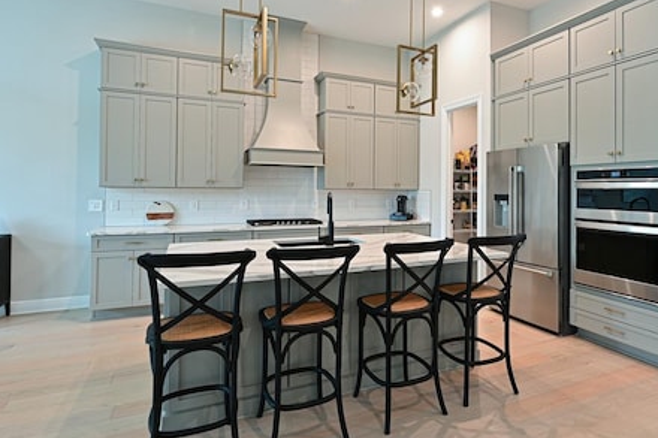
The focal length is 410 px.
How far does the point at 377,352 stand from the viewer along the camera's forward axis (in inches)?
113

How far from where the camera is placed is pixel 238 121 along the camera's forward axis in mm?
4965

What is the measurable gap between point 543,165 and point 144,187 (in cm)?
417

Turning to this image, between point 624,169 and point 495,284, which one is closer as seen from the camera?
point 624,169

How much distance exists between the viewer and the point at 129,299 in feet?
14.6

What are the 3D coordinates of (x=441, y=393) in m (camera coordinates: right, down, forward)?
(0.71, 1.07, 2.59)

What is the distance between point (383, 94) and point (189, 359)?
14.4 feet

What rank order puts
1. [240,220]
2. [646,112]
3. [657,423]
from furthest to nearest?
[240,220] → [646,112] → [657,423]

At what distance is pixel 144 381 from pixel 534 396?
260 cm

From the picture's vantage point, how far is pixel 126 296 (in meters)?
4.45

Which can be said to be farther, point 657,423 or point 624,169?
point 624,169

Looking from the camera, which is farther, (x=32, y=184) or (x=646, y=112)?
(x=32, y=184)

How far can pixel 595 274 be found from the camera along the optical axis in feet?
11.0

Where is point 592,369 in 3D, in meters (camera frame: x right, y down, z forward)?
(1.95, 1.10, 3.00)

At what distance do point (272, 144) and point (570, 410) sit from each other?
3.95 m

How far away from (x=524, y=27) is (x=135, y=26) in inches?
179

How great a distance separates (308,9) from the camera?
479 centimetres

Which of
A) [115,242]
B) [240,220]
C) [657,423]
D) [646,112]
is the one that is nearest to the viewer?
[657,423]

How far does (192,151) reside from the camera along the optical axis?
4808 mm

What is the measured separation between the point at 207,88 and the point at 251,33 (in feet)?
7.72

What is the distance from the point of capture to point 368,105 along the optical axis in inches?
220

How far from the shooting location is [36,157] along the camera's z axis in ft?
15.0

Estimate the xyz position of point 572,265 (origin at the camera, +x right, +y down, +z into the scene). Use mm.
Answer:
(2187, 407, 3584)
